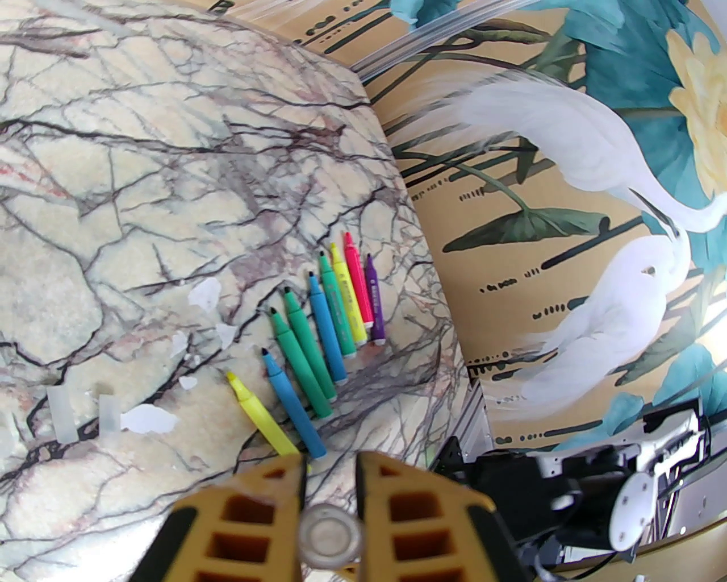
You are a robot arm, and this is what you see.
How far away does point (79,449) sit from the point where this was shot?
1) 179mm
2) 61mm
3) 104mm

1) 179mm

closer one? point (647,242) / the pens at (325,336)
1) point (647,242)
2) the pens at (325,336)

2) the pens at (325,336)

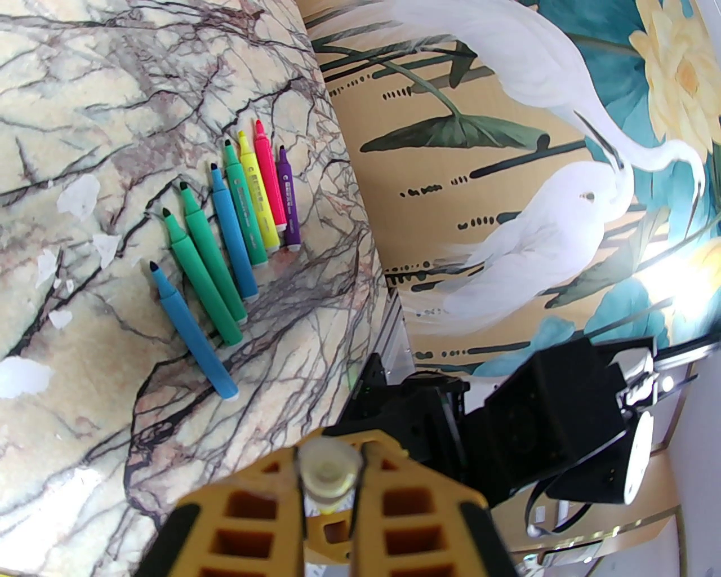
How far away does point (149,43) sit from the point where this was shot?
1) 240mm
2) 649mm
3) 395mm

1) 240mm

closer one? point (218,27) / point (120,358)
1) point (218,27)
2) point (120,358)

2) point (120,358)

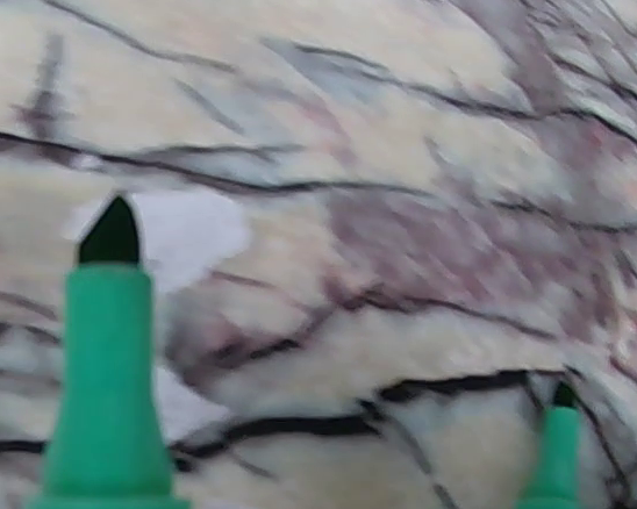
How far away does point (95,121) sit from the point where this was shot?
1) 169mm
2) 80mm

1) 169mm

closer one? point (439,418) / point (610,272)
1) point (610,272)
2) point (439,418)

2) point (439,418)

